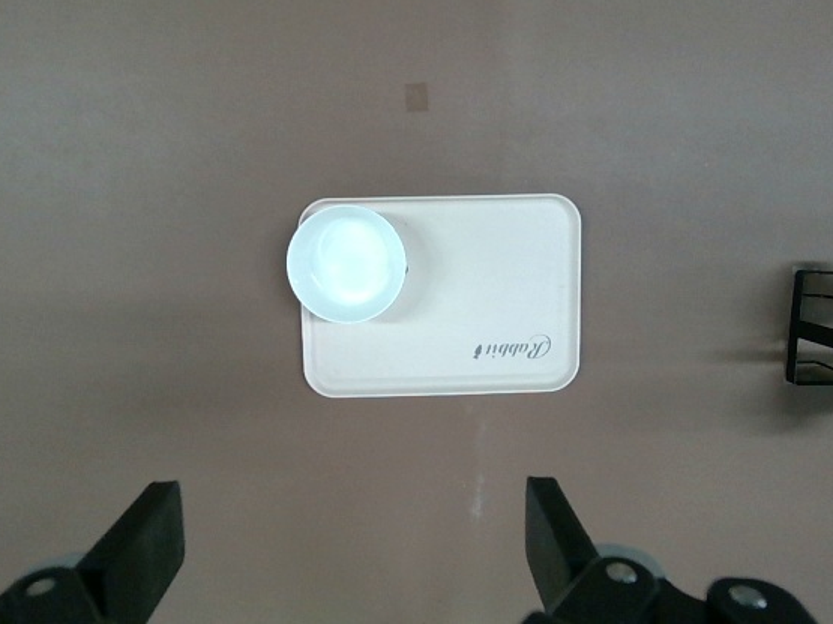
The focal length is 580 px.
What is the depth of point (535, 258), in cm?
63.8
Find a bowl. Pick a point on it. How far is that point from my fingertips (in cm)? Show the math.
Where the fingertips would meet: at (356, 490), depth ≈ 16.4 cm
Bowl: at (347, 252), depth ≈ 61.6 cm
Ahead = object depth - fingertip depth = 61.6 - 16.4 = 45.2 cm
Right of the fingertips ≈ -3.8 cm
Down from the fingertips ≈ -8.1 cm
Straight-line distance = √(ahead² + right² + down²) = √(45.2² + (-3.8)² + (-8.1)²) = 46.1 cm
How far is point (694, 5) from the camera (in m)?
0.613
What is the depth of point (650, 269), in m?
0.644
